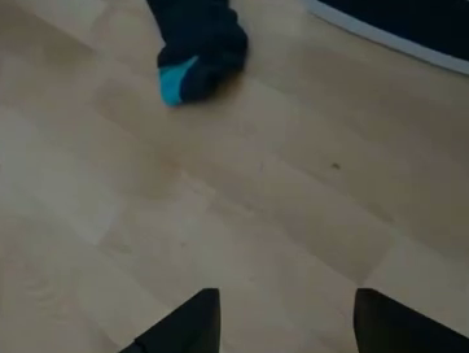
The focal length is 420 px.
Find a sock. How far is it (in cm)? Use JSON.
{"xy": [201, 56], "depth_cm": 31.8}
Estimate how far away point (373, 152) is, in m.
0.28
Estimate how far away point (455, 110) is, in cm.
27.6
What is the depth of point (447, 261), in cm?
25.3
